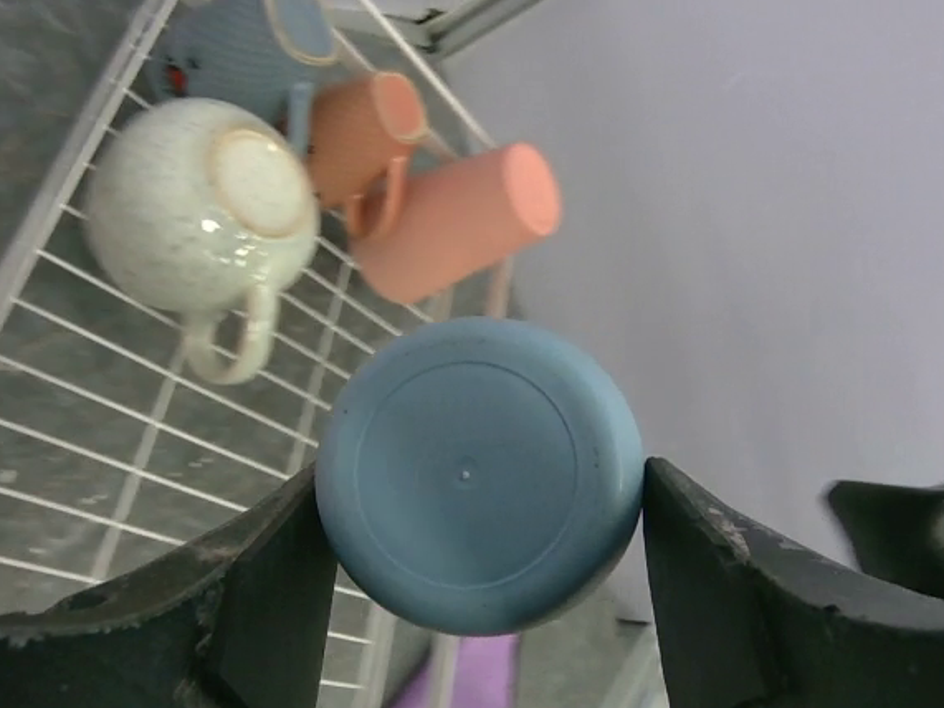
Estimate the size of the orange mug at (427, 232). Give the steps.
Real span: about 14.5 cm
Opposite edges: (359, 266), (552, 173)
Span in pixels = sqrt((552 - 359)^2 + (266 - 173)^2) = 214 px
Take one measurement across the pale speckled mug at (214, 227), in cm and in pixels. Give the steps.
Real span: about 10.1 cm
Opposite edges: (136, 298), (295, 154)
Span in pixels = sqrt((295 - 136)^2 + (298 - 154)^2) = 215 px
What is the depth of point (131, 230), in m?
0.27
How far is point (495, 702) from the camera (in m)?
0.54
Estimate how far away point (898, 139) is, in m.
0.52
